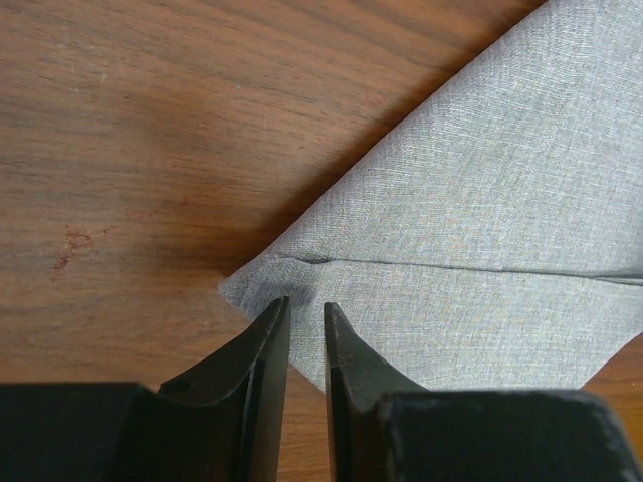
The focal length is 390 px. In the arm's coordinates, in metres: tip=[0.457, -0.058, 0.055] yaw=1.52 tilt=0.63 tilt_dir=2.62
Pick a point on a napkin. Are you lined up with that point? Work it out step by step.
Napkin: at (482, 201)
Spot straight below the gripper: (294, 289)
Offset right in the picture ≈ 0.101 m
Offset up in the picture ≈ 0.030 m
Picture right, in the arm's axes = (cos(yaw), sin(yaw)) = (cos(1.52), sin(1.52)) = (0.051, 0.999)
Picture up, in the arm's axes = (-sin(yaw), cos(yaw)) = (-0.999, 0.051)
Move = offset right · picture right + offset up · picture up = 0.101 · (0.051, 0.999) + 0.030 · (-0.999, 0.051) = (-0.025, 0.102) m
New position = tip + move = (0.457, -0.058) + (-0.025, 0.102) = (0.432, 0.044) m
Length of the move = √((-0.025)² + 0.102²) = 0.105 m
Lined up (within 0.02 m)? 0.105 ≥ 0.02, so no
